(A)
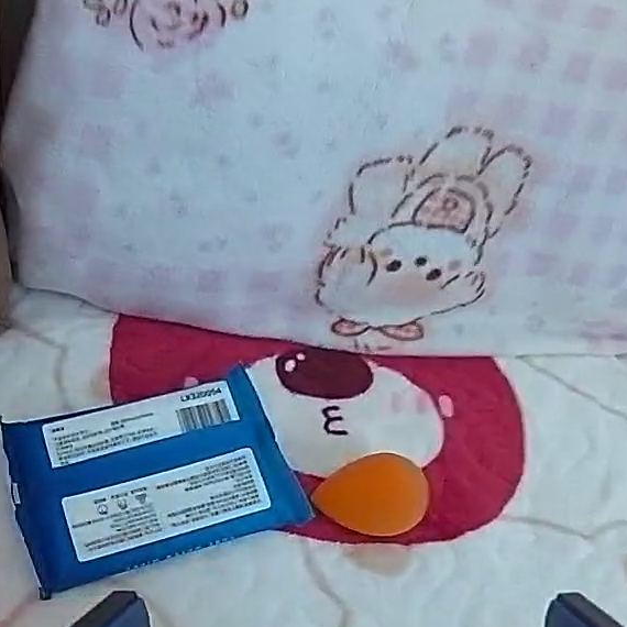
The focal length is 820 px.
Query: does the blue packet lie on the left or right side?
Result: left
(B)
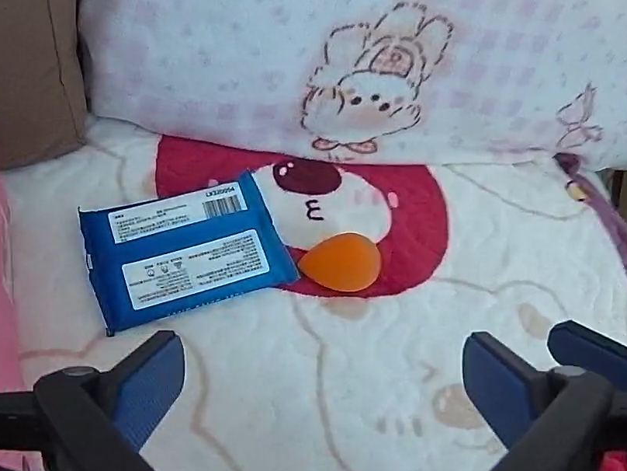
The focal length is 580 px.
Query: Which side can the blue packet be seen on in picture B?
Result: left
